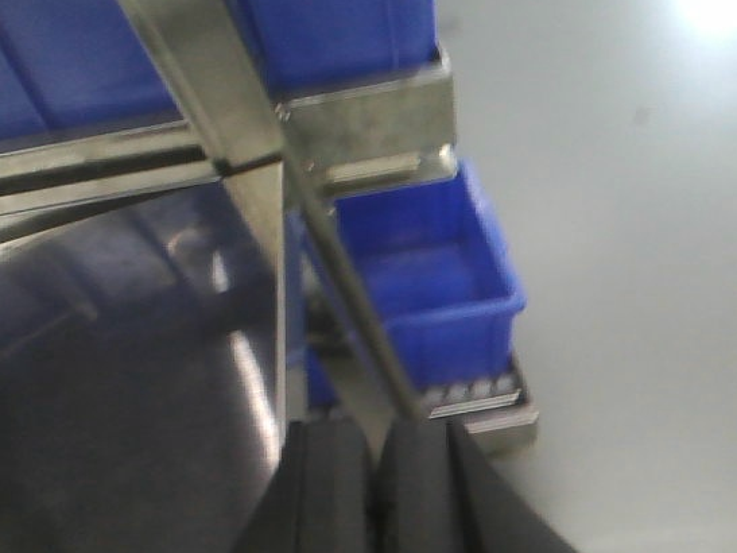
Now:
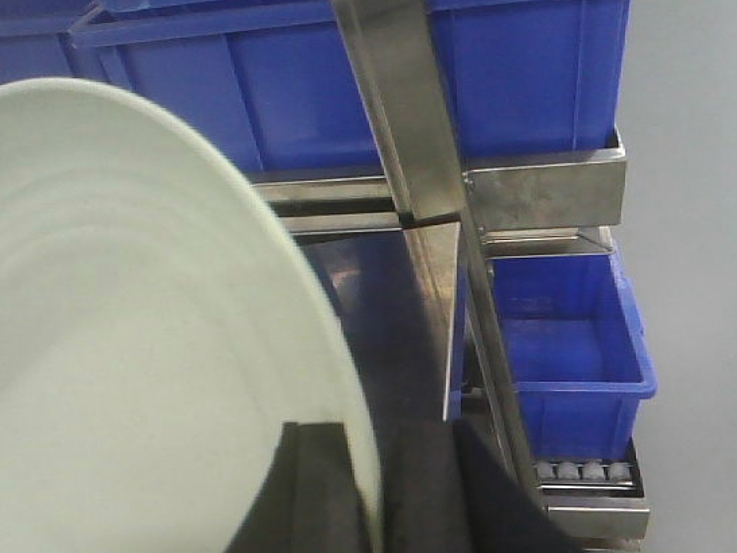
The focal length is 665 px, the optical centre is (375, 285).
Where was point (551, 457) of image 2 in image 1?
[439, 384]
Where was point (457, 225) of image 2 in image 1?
[280, 167]
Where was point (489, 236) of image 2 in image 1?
[325, 174]
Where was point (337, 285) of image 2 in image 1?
[151, 256]
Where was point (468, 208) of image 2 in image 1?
[289, 146]
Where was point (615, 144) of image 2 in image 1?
[437, 60]
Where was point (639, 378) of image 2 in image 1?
[508, 293]
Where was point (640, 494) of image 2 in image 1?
[529, 400]
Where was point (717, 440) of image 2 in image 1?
[589, 337]
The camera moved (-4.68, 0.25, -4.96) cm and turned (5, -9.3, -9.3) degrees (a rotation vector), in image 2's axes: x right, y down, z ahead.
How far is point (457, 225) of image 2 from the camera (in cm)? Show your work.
In image 1: (280, 167)
Lens distortion: small
With the camera's turn undone = (280, 167) rotated by (-5, 9.3, 9.3) degrees = (404, 222)
Parallax in x = 404 − 457 = -53 px
Pixels from centre = 404 − 375 = 29 px
Depth = (focal length × move right − pixels from centre × move ahead) ÷ parallax = (665 × (-4.68) − 29 × (-4.96)) ÷ (-53) = (-3112.2 − (-143.84)) ÷ (-53) = -2968.36 ÷ (-53) = 56.0 cm
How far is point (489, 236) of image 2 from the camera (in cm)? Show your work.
In image 1: (325, 174)
Lens distortion: small
With the camera's turn undone = (325, 174) rotated by (-5, 9.3, 9.3) degrees = (447, 235)
Parallax in x = 447 − 489 = -42 px
Pixels from centre = 447 − 375 = 72 px
Depth = (focal length × move right − pixels from centre × move ahead) ÷ parallax = (665 × (-4.68) − 72 × (-4.96)) ÷ (-42) = (-3112.2 − (-357.12)) ÷ (-42) = -2755.08 ÷ (-42) = 65.6 cm
